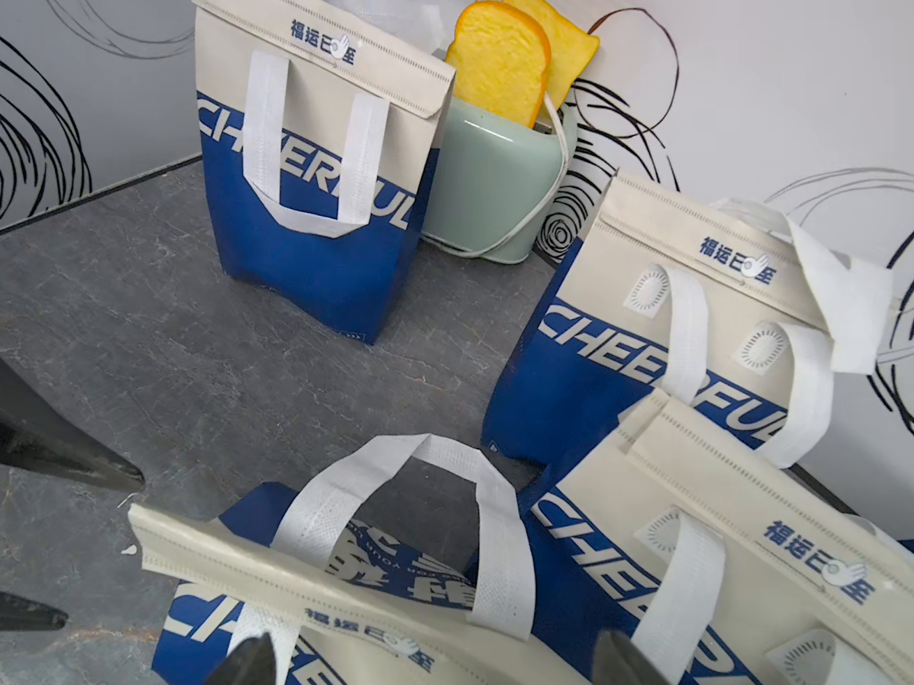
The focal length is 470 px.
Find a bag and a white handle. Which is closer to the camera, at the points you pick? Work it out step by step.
Bag: pixel (320, 178), depth: about 39.6 cm
White handle: pixel (264, 102), depth: about 32.9 cm
Comparison: 32.9 < 39.6
Answer: white handle
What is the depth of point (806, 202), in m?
0.464
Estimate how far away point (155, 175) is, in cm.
59.2
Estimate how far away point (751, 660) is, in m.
0.244
